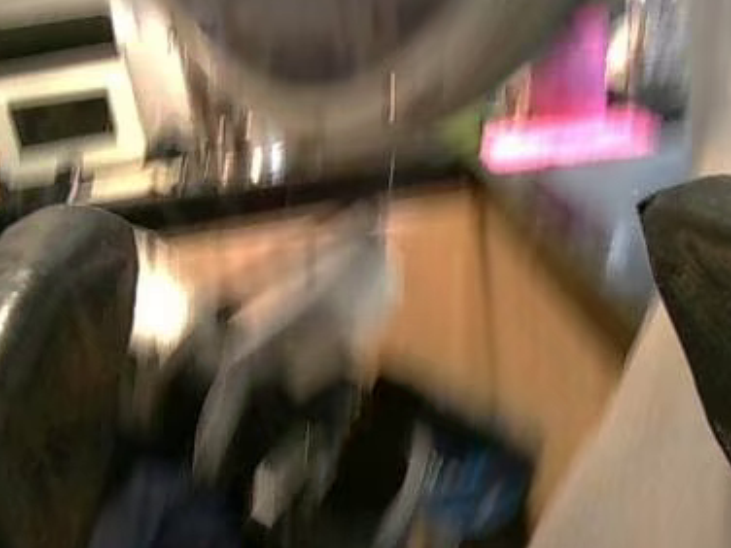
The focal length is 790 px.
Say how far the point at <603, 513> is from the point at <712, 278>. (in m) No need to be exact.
Best guess: 0.22 m.
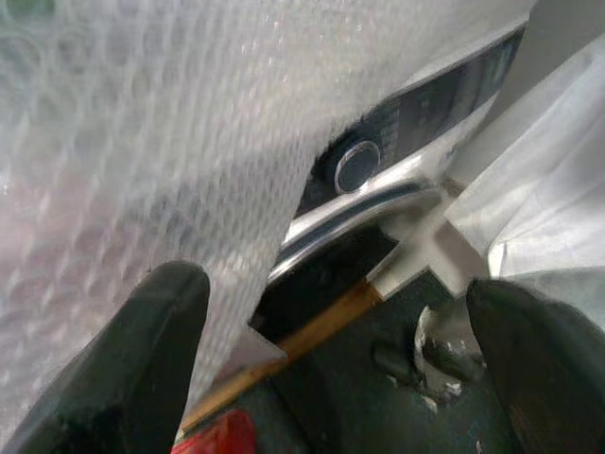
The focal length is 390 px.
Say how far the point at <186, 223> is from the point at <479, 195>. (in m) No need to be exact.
Best guess: 0.54 m.
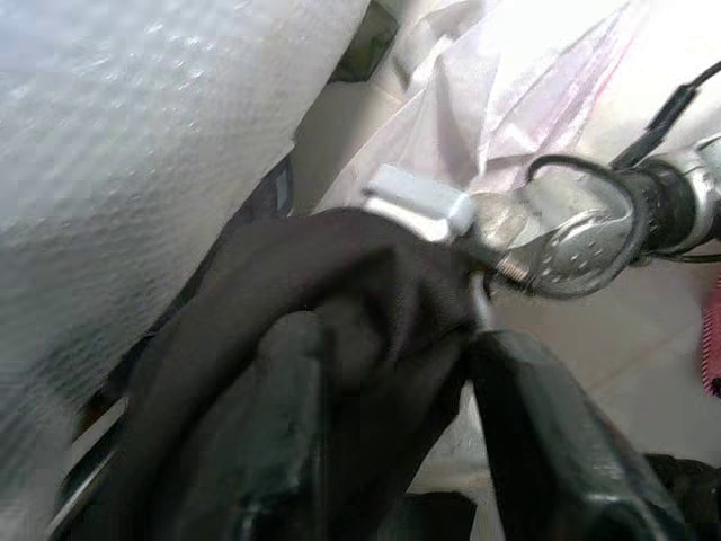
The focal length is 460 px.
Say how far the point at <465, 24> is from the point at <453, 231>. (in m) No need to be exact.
Best guess: 0.31 m.
